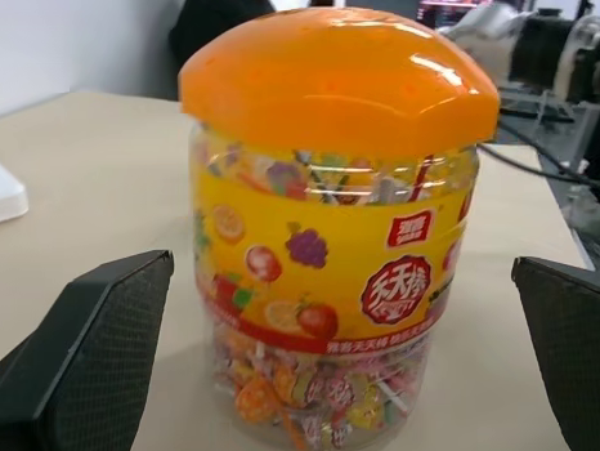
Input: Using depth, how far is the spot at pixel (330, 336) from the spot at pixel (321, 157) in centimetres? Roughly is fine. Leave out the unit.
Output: 8
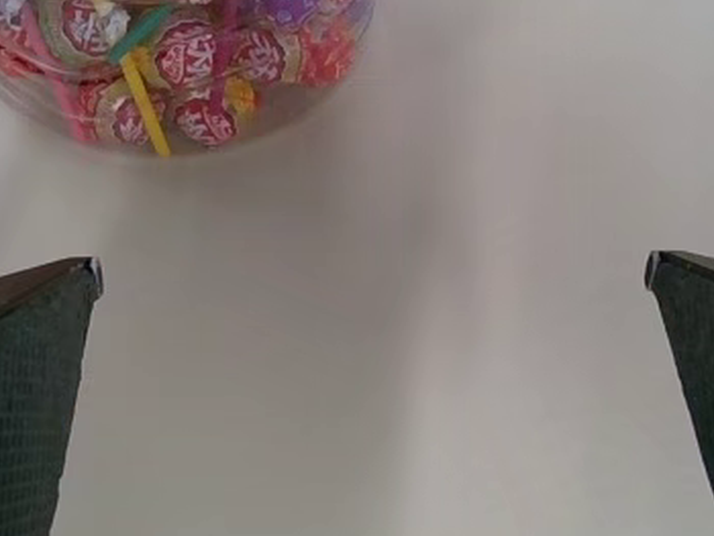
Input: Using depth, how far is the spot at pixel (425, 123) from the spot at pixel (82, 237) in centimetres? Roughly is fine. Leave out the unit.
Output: 10
